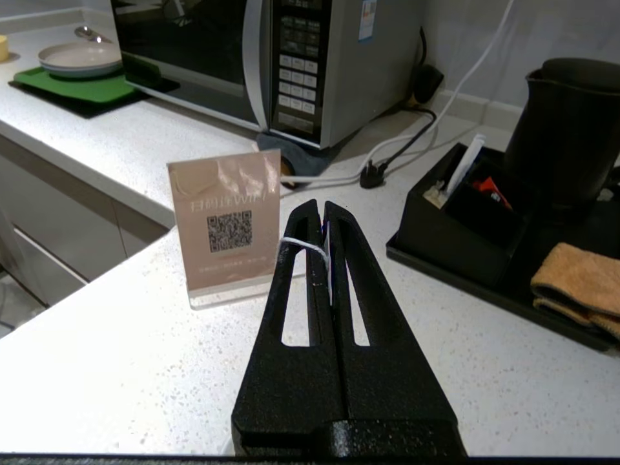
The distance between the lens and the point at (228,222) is 40 centimetres.
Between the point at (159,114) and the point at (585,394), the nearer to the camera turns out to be the point at (585,394).
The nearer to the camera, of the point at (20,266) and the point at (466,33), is the point at (466,33).
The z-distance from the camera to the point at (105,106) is 82 centimetres.
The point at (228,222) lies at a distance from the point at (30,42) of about 115 centimetres.
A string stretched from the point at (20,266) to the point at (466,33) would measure 143 centimetres.
